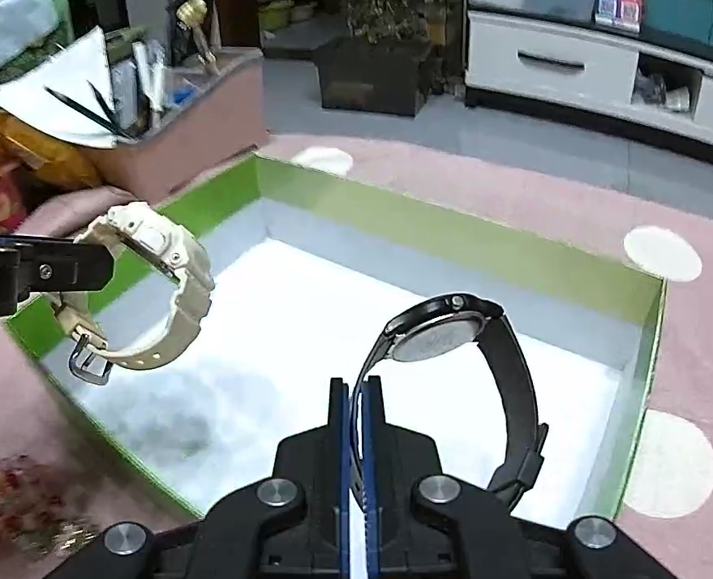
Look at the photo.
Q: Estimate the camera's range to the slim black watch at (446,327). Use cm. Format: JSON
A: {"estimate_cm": 14.5}
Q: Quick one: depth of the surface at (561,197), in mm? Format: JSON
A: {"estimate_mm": 407}
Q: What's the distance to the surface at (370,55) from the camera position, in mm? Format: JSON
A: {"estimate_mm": 1587}
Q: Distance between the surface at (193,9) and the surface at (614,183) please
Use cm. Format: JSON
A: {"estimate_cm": 132.4}
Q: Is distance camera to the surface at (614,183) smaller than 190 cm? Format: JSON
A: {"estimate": true}
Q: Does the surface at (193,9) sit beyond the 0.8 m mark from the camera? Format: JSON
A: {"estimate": false}
